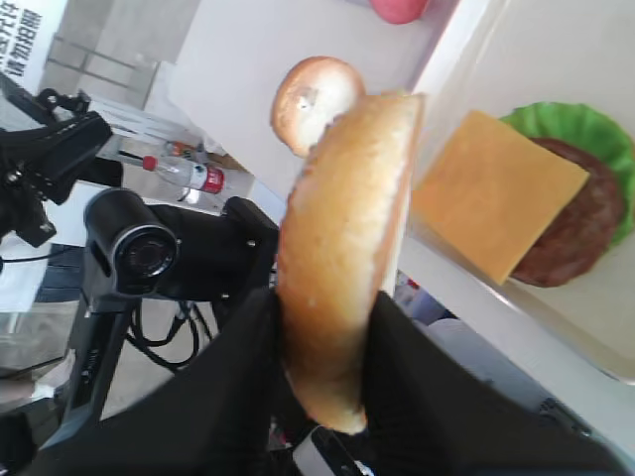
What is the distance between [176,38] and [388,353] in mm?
3203

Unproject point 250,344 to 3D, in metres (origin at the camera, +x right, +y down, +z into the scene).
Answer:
(-0.013, 0.023, 0.090)

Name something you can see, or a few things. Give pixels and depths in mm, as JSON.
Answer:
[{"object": "cheese slice", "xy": [496, 193], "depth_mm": 317}]

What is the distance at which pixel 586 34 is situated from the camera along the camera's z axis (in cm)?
34.5

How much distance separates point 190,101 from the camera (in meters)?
0.72

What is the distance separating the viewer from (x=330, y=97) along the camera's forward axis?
43.3 centimetres

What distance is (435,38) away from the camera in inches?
16.52

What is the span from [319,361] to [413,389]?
0.119 feet

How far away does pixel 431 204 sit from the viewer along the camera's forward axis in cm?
34.6

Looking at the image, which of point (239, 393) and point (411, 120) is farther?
point (411, 120)

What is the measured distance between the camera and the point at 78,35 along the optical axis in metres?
2.77

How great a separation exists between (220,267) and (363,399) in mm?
432

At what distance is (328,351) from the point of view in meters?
0.10

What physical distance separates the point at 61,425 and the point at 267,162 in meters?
0.37

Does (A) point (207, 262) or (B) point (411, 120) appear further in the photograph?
(A) point (207, 262)

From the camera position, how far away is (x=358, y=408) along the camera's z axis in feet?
0.38

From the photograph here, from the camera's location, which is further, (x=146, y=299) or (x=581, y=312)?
(x=146, y=299)

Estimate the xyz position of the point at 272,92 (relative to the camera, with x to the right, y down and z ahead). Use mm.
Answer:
(-58, -157, 585)
